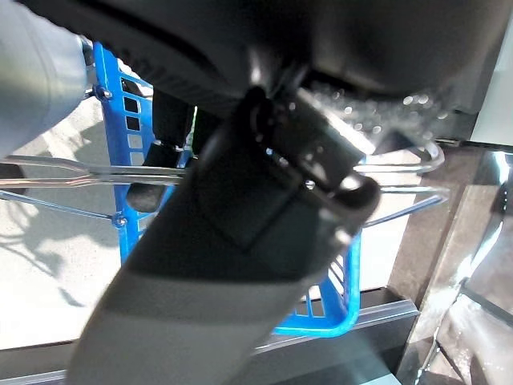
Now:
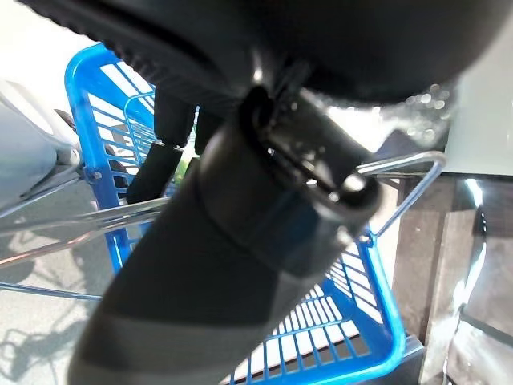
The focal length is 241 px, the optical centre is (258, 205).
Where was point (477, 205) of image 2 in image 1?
[501, 182]
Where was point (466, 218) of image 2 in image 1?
[486, 194]
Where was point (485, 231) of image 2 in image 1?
[504, 210]
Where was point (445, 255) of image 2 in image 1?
[456, 228]
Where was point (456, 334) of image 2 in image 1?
[453, 305]
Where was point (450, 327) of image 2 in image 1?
[448, 298]
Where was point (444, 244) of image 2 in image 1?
[458, 217]
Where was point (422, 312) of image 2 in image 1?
[423, 280]
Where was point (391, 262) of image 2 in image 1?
[401, 231]
